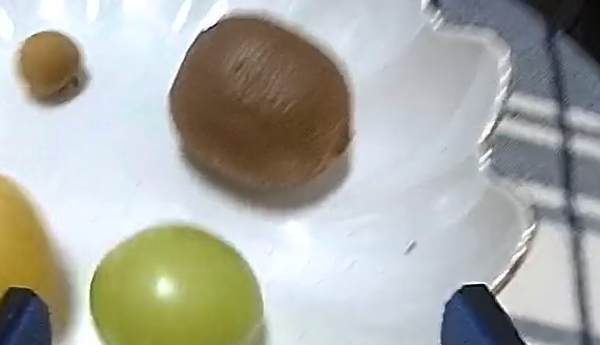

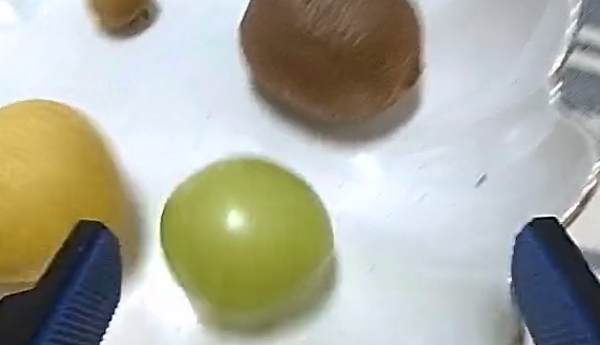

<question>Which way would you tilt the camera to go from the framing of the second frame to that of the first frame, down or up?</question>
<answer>Up</answer>
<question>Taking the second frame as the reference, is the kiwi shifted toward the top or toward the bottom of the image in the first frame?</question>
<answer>Toward the bottom</answer>
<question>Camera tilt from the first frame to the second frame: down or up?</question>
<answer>Down</answer>
